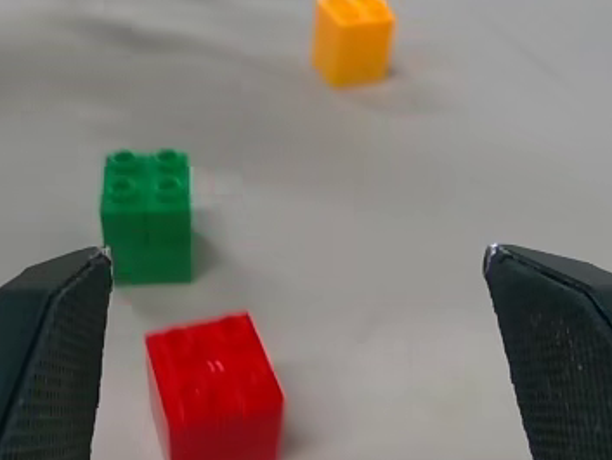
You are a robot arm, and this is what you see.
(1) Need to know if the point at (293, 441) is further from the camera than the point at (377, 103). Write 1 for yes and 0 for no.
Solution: 0
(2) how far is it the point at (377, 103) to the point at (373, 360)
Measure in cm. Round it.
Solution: About 16 centimetres.
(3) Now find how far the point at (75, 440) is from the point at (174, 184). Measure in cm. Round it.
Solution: About 16 centimetres.
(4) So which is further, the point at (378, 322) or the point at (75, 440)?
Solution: The point at (378, 322).
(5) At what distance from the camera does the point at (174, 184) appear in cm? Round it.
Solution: About 23 centimetres.
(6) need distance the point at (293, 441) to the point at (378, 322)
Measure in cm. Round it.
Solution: About 5 centimetres.
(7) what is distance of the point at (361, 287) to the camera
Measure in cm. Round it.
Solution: About 25 centimetres.
